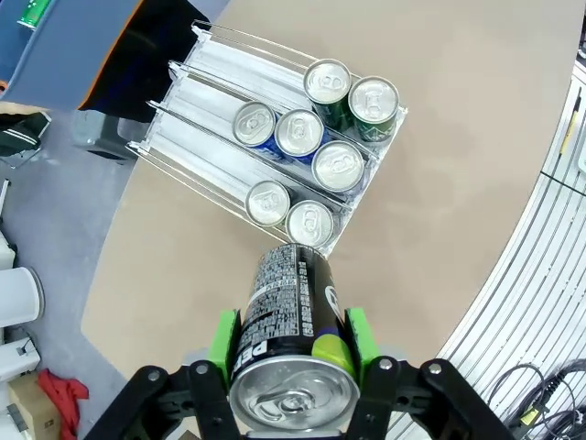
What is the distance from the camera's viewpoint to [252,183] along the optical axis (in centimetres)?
48.9

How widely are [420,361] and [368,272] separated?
0.536 ft

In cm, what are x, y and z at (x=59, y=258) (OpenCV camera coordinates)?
(-152.1, 23.1, 174.7)

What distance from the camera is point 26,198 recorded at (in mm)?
1843

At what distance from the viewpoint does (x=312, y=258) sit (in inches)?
7.07

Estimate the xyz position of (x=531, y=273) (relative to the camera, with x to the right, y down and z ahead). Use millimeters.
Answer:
(455, 98, 512)

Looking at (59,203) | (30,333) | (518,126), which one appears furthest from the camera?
(30,333)

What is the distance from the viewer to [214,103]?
0.503 meters

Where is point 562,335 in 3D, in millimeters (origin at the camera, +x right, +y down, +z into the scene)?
(560, 237, 492)

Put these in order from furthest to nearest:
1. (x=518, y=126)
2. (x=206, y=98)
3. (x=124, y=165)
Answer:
(x=124, y=165), (x=206, y=98), (x=518, y=126)

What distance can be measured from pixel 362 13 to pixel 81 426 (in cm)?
293.1

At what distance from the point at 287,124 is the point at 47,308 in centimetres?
237.5

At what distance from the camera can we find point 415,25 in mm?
427

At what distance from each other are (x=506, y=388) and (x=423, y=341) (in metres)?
0.311

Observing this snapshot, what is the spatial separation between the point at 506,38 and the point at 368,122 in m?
0.340

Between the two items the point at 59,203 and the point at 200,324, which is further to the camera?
the point at 59,203

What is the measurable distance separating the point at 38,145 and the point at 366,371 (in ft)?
7.604

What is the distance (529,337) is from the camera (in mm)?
512

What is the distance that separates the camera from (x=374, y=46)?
1.453ft

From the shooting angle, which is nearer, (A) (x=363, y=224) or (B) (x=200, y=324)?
(A) (x=363, y=224)

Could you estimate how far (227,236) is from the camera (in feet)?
1.662

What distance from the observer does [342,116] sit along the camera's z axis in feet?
1.229

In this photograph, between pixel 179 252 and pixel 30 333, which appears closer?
pixel 179 252
